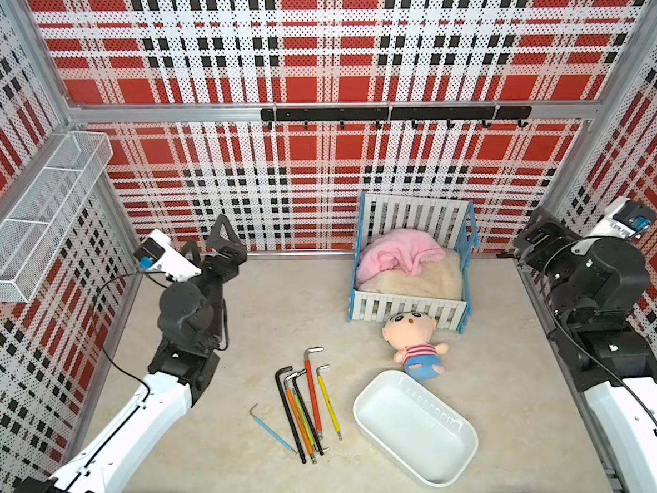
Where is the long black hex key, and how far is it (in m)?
(277, 375), 0.975 m
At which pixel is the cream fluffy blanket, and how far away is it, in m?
(441, 277), 1.063 m
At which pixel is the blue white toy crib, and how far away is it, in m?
(410, 262), 1.023 m
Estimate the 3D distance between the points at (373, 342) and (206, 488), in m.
0.51
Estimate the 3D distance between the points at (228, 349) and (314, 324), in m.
0.44
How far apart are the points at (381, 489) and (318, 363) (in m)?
0.31
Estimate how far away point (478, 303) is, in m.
0.98
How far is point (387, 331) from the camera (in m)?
0.99
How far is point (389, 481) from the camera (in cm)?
84.1
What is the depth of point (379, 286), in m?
1.01
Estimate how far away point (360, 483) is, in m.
0.83
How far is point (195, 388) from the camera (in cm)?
57.2
